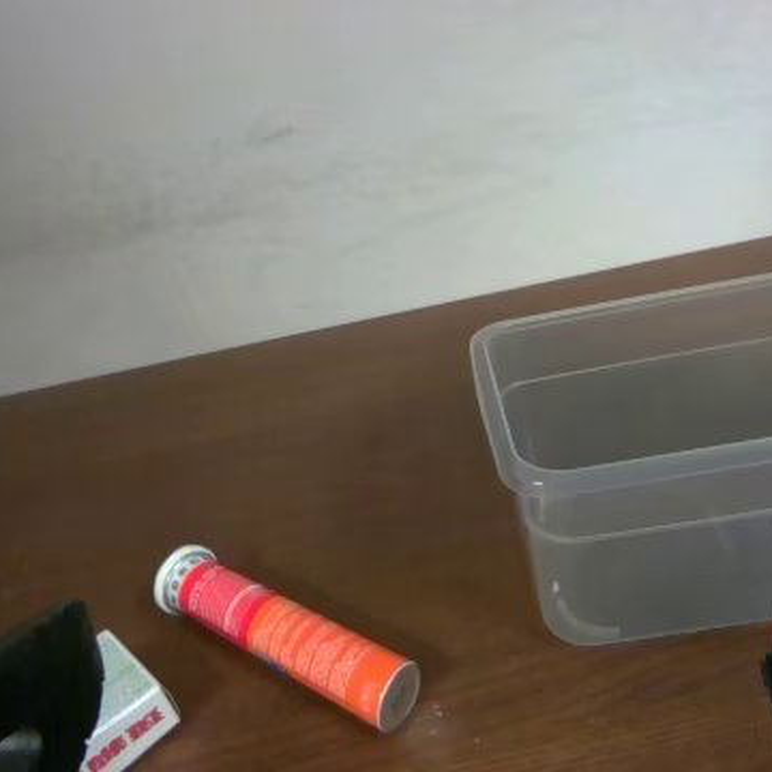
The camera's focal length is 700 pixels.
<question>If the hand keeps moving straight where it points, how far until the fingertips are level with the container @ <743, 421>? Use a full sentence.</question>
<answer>The remaining forward travel before the fingers are even with the container @ <743, 421> is 260 mm.</answer>
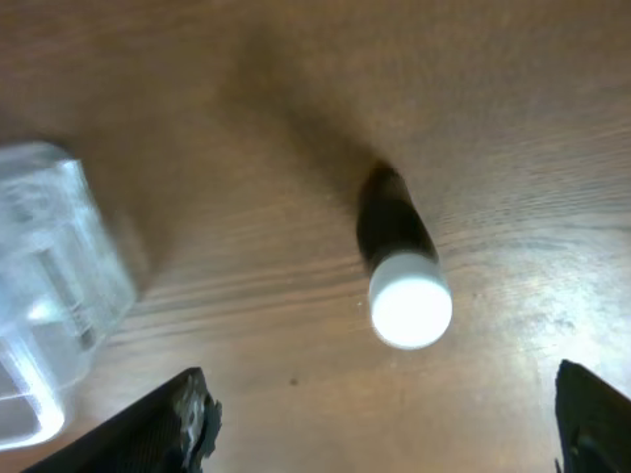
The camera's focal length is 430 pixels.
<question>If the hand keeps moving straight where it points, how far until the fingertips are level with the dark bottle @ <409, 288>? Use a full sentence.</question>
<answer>The remaining forward travel before the fingers are even with the dark bottle @ <409, 288> is 55 mm.</answer>
